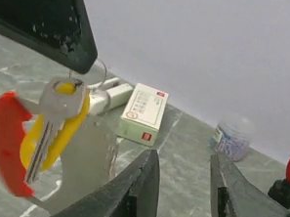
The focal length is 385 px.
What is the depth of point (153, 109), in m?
0.577
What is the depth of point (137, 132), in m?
0.542
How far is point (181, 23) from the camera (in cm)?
66.4
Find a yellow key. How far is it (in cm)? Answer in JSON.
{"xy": [62, 142], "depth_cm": 17.0}
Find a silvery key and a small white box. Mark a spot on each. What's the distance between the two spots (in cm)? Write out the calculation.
Silvery key: pixel (55, 107), depth ≈ 16.6 cm
Small white box: pixel (142, 114), depth ≈ 55.4 cm
Offset across the image ≈ 1.9 cm
Depth offset = 55.4 - 16.6 = 38.8 cm
Total distance = sqrt(offset across the image^2 + depth offset^2) = sqrt(1.9^2 + 38.8^2) = 38.8 cm
